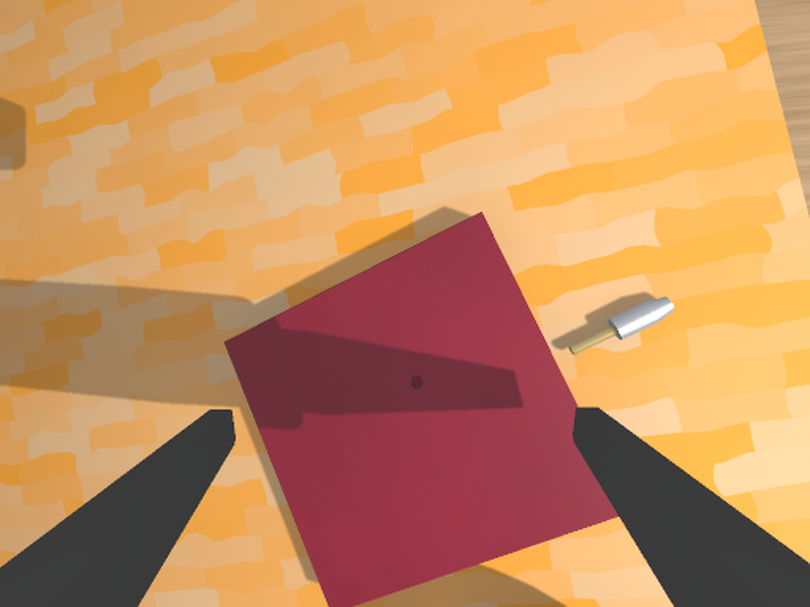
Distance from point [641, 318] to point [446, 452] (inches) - 3.5 inches
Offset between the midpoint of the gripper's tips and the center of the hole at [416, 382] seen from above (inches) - 0.3 inches
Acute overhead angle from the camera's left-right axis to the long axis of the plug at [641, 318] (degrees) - 28°
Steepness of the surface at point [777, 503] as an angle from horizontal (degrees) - 0°
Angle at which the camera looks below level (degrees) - 78°
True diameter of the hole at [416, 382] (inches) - 0.2 inches
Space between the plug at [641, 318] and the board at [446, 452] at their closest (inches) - 0.3 inches
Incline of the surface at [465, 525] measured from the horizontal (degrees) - 0°
